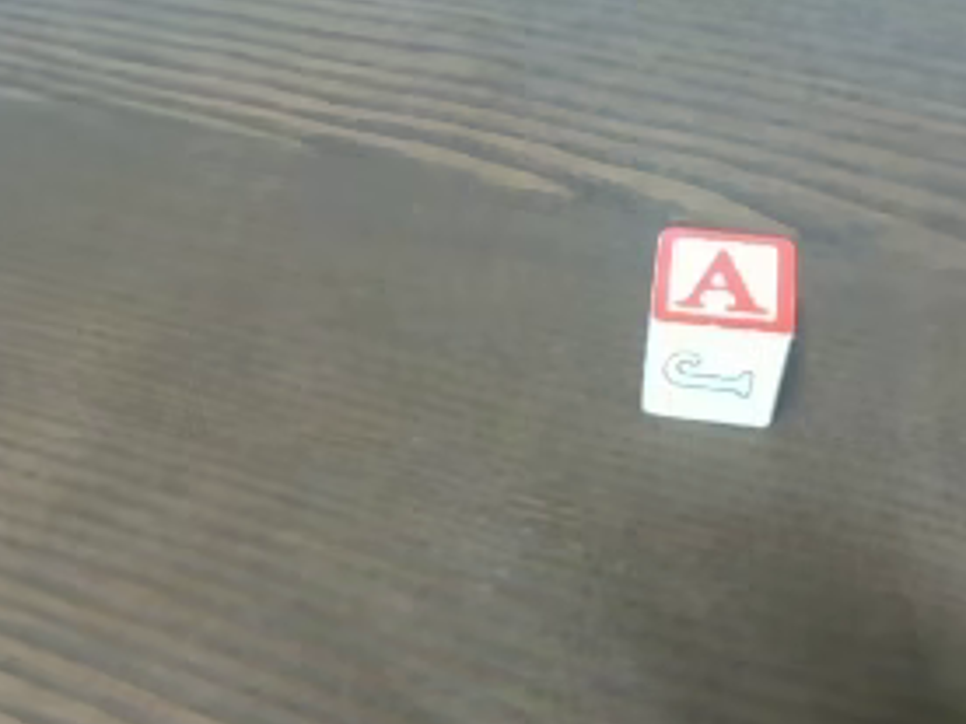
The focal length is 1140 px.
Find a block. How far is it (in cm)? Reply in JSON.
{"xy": [722, 295], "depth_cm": 24.0}
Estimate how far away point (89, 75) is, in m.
0.34
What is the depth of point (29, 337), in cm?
27.9
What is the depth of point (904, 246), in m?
0.29
